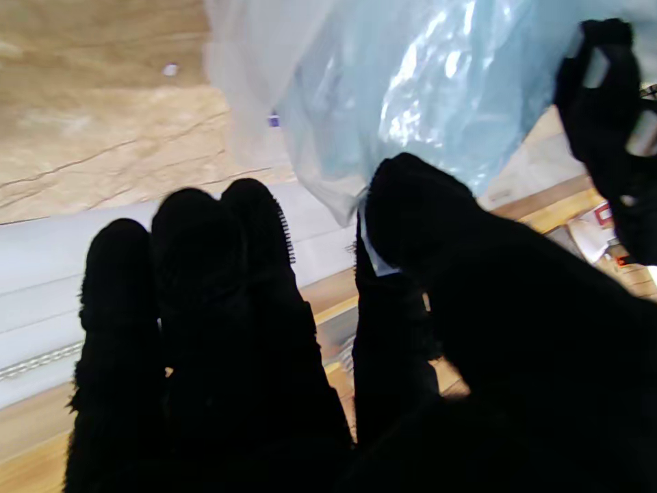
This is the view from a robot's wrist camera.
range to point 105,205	27.9 cm.
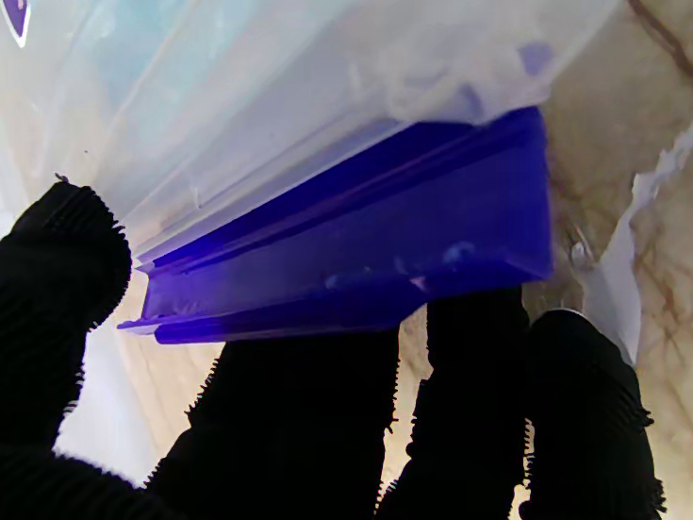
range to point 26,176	38.1 cm.
